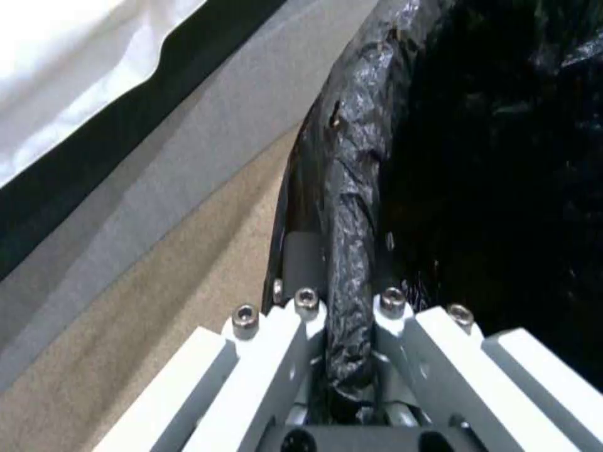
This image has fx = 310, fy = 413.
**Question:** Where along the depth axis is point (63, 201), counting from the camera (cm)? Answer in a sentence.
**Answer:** Seen from the camera, point (63, 201) lies at a depth of 28.7 centimetres.

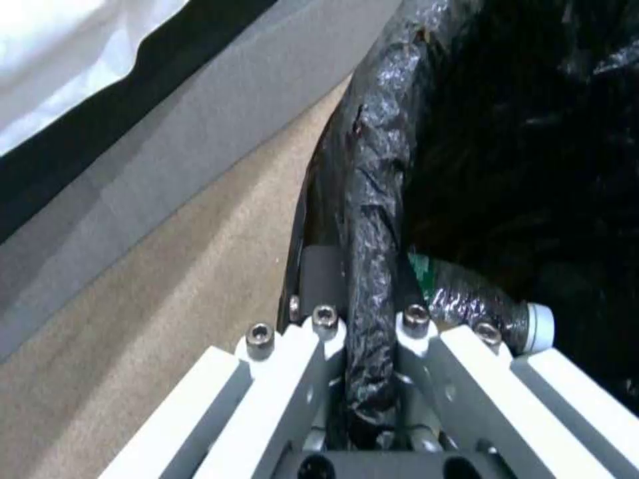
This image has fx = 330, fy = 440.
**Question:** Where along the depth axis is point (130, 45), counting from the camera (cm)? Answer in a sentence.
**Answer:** Seen from the camera, point (130, 45) lies at a depth of 29.7 centimetres.

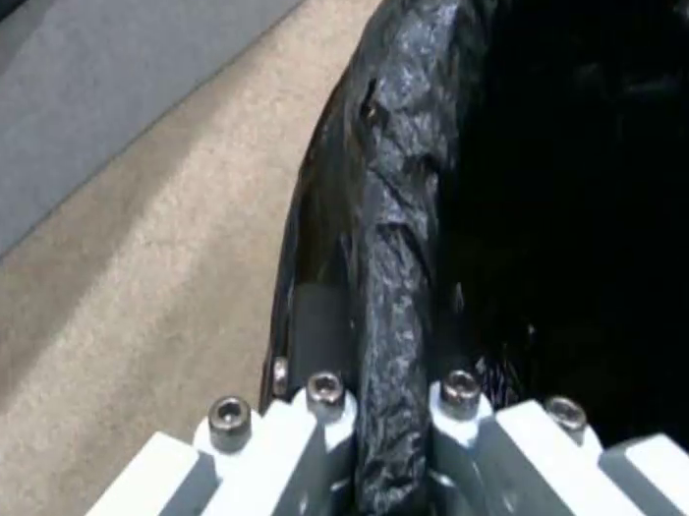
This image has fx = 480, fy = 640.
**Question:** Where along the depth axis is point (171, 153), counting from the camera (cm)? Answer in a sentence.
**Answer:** Seen from the camera, point (171, 153) lies at a depth of 54.9 centimetres.

